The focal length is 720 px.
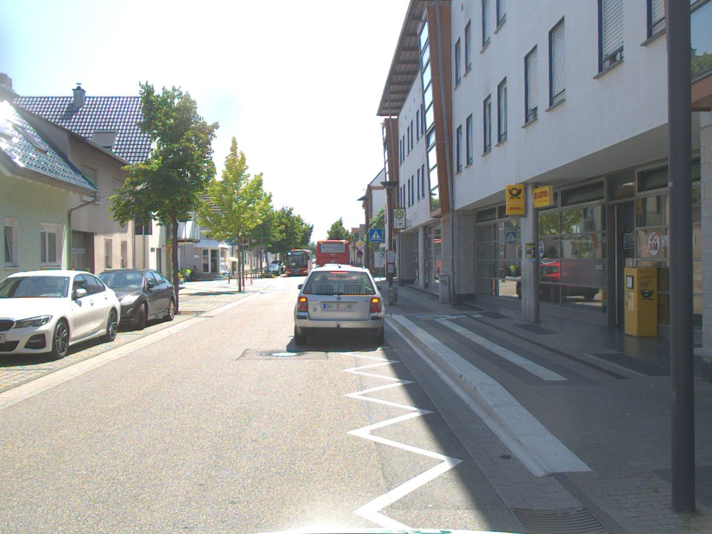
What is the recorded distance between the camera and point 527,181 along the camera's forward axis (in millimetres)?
16185

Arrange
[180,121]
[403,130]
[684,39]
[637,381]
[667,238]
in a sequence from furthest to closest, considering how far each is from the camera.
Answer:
[403,130] → [180,121] → [667,238] → [637,381] → [684,39]

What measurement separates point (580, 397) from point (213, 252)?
222 feet

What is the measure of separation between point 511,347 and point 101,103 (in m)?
36.6

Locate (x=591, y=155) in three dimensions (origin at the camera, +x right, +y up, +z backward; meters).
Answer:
(4.00, 1.80, -12.19)

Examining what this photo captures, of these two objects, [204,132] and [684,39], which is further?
[204,132]

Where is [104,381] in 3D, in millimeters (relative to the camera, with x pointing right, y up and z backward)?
(-3432, -1493, -9830)

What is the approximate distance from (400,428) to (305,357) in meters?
5.26

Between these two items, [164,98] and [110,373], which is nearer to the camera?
[110,373]

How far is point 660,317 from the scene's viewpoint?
12964 mm

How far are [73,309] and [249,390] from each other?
215 inches

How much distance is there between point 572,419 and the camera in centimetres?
670

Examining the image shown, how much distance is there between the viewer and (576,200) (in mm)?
16645

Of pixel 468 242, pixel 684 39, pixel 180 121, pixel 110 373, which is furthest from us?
pixel 468 242

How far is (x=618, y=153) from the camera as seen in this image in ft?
39.0

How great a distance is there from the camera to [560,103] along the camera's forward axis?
43.6ft

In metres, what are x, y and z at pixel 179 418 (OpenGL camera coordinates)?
(-1.75, -1.43, -7.12)

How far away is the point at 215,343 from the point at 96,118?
30.9 meters

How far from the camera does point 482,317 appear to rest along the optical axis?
17781mm

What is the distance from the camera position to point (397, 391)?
8.70 meters

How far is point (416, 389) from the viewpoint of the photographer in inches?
350

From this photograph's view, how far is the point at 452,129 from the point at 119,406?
755 inches
